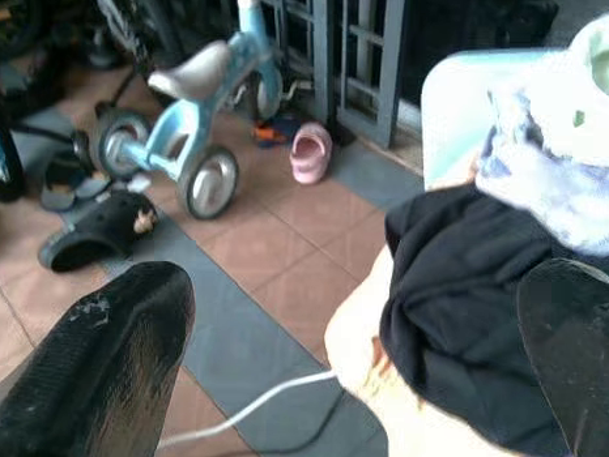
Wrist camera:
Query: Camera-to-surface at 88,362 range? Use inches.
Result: 2.5 inches.
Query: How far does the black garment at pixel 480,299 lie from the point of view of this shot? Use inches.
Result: 11.7 inches.
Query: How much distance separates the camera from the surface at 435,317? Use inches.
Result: 11.8 inches.
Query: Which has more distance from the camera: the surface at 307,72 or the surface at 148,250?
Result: The surface at 307,72.
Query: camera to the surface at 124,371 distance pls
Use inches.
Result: 2.7 inches.
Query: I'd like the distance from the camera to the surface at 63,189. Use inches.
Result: 49.0 inches.
